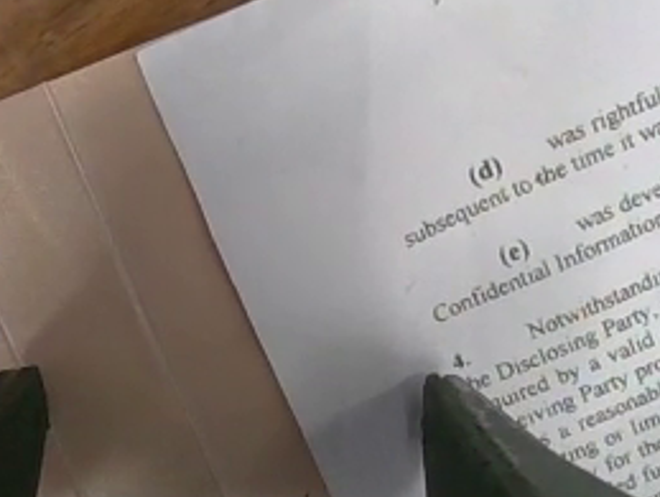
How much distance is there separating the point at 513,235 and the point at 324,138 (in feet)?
0.104

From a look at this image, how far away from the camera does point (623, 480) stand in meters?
0.160

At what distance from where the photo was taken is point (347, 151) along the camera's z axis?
5.64 inches

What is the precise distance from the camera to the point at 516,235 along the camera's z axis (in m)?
0.149

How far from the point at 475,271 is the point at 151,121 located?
52 millimetres

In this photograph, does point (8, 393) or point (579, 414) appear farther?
point (579, 414)

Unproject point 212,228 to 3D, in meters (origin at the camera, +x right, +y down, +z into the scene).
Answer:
(-0.017, -0.003, 0.143)

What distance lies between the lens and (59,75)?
0.136 m

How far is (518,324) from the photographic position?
0.498ft

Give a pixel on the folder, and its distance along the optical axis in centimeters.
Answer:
[141,454], 14.8 centimeters

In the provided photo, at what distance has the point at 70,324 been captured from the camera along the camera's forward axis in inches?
5.63

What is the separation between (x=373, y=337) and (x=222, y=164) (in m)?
0.034

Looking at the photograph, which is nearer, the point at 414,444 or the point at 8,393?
the point at 8,393

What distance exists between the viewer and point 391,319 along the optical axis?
14.9cm

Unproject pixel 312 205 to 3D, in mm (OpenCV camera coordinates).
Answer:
(-3, -6, 144)

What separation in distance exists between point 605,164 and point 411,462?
54 mm

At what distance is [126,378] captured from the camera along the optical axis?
0.146m
